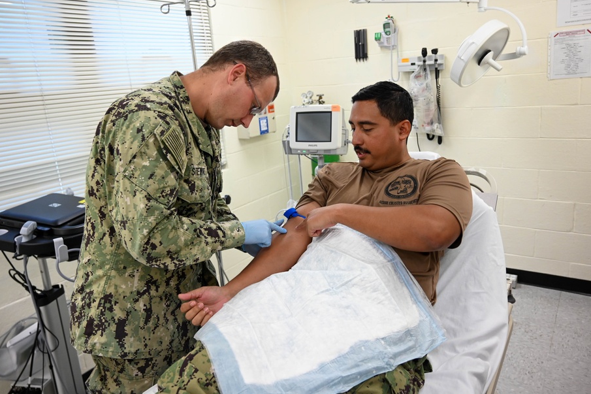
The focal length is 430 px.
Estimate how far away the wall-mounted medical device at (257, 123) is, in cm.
340.0
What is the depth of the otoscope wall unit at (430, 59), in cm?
305.9
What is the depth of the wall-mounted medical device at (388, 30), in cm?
315.0
